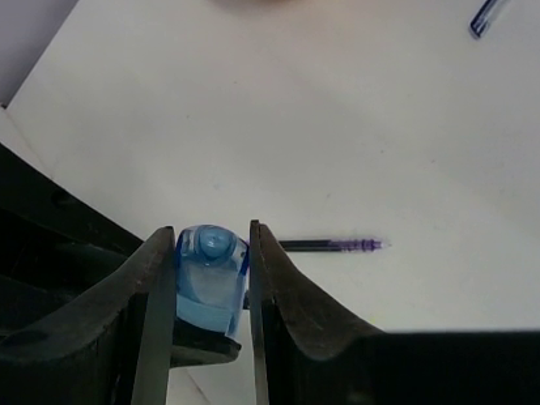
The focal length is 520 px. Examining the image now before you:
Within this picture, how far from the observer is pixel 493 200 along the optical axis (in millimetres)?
355

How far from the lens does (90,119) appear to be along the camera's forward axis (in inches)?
21.87

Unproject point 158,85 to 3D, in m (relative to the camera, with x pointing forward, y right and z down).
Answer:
(0.517, -0.114, -0.120)

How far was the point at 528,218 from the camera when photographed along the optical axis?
0.344m

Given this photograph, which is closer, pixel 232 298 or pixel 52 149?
pixel 232 298

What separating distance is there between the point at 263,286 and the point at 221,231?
0.050 m

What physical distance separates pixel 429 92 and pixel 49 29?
0.502 metres

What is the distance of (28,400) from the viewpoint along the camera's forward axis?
0.048 meters

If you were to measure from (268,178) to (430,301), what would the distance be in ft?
0.521

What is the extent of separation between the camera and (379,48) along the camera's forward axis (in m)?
0.413

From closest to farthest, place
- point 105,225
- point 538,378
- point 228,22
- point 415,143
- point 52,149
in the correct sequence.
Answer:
point 538,378
point 105,225
point 415,143
point 228,22
point 52,149

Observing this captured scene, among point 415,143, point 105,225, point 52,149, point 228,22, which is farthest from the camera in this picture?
point 52,149

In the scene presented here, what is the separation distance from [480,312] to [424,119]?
140mm

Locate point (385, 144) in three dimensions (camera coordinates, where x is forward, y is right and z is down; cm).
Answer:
(39.6, 8.6, -4.4)

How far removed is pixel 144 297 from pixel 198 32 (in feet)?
1.500

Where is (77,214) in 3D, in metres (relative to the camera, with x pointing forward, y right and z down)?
(0.189, -0.072, 0.005)

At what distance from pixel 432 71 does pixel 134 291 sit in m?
0.350

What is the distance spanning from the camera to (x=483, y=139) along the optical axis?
1.199 ft

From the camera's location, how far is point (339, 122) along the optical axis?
417mm

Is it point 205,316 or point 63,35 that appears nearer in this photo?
point 205,316

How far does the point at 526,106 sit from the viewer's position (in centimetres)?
35.6

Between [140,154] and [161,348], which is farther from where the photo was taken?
[140,154]

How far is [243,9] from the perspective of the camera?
484 millimetres
